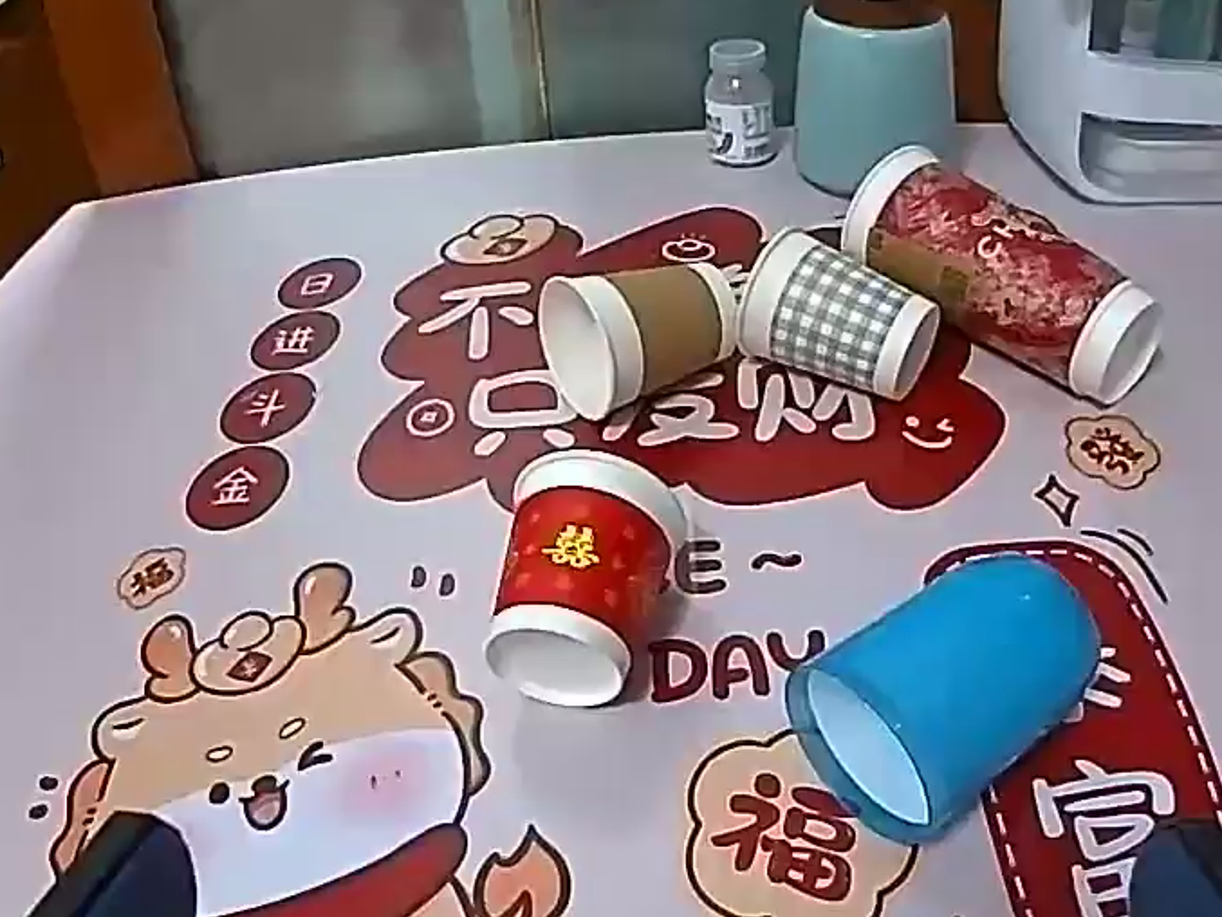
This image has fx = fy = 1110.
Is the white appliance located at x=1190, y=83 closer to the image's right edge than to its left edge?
Yes.
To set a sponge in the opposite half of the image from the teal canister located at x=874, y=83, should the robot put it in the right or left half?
Left.
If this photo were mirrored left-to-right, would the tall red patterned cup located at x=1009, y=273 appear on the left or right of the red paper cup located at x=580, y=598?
Left.
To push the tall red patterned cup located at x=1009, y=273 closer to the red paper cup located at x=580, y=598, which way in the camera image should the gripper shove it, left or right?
Left.
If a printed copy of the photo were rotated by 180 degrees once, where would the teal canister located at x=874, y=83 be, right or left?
Left.
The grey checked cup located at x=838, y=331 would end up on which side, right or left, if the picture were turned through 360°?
Right.
